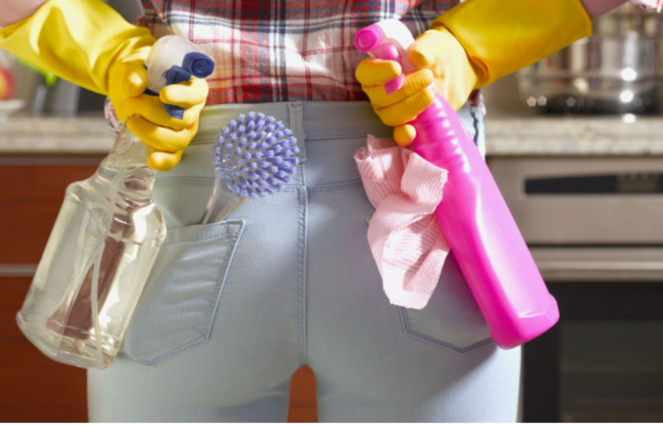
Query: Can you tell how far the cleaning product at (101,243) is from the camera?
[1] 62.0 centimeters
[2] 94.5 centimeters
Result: 2
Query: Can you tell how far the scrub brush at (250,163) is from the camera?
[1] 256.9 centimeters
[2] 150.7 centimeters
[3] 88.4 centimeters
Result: 3
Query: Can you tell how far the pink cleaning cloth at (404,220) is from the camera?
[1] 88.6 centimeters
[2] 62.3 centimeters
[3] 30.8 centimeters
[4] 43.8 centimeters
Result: 1
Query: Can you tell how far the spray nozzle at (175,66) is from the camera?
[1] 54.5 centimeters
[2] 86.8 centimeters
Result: 2
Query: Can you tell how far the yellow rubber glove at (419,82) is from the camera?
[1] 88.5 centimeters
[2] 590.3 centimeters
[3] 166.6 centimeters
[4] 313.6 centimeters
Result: 1
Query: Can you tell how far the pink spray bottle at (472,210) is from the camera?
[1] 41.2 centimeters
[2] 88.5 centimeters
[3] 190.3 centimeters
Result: 2
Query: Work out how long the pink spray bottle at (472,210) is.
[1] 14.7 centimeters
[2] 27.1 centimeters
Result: 2
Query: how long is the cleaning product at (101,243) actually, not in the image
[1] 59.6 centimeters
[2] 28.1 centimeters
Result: 2
